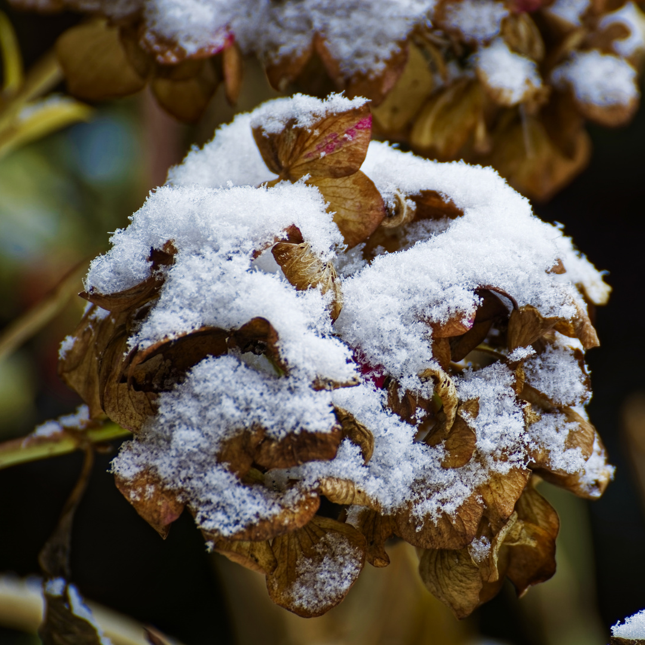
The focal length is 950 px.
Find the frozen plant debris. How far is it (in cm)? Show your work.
Pixel: (343, 359)
Edges: (115, 243), (599, 490)
Apparent size = sqrt((599 - 115)**2 + (490 - 243)**2) = 543 px
Real size ~ 12.7 cm
Distance from the camera = focal length * real size / apparent size = 950 * 12.7 / 543 = 22.2 cm
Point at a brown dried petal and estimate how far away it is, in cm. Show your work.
Pixel: (318, 146)
Edges: (263, 157), (369, 134)
Apparent size = sqrt((369 - 263)**2 + (157 - 134)**2) = 108 px
Real size ~ 2.7 cm
Distance from the camera = focal length * real size / apparent size = 950 * 2.7 / 108 = 23.8 cm
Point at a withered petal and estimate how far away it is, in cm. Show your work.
Pixel: (315, 566)
Edges: (279, 604), (352, 526)
Apparent size = sqrt((352 - 279)**2 + (604 - 526)**2) = 107 px
Real size ~ 2.5 cm
Distance from the camera = focal length * real size / apparent size = 950 * 2.5 / 107 = 22.2 cm
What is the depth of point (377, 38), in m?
0.28
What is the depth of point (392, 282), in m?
0.23
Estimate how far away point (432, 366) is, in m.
0.22
